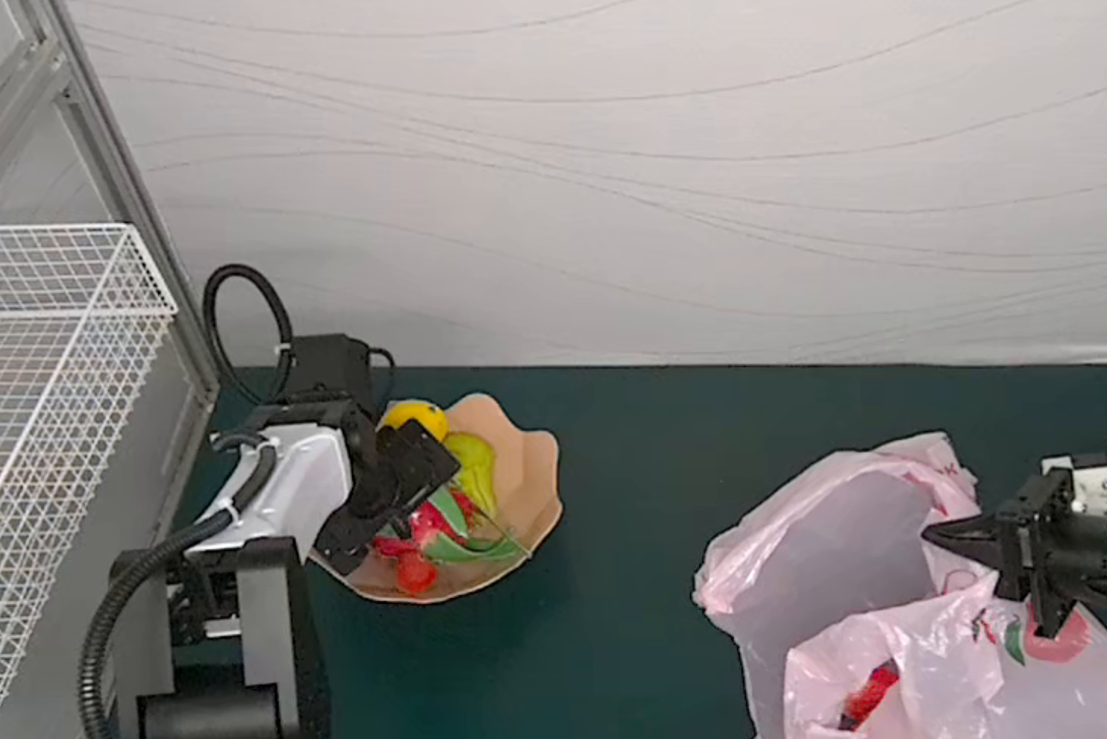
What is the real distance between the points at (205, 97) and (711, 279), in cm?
51.0
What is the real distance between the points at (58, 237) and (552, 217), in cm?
46.0
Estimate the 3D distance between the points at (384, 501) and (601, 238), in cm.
38.0
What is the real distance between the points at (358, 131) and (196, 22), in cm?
15.8
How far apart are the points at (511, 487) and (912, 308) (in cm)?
48.3
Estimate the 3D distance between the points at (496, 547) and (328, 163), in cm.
40.0
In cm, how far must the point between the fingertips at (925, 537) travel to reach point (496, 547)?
42.3
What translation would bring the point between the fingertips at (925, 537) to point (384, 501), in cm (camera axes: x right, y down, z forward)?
-42.5, -2.3, 11.3
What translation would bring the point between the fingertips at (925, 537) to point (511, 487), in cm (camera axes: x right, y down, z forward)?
-35.2, -3.2, 30.3
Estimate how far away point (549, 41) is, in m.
0.970
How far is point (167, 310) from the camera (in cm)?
82.5
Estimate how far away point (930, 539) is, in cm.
79.3
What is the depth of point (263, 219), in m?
1.122
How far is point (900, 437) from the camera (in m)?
0.923
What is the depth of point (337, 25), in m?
0.963
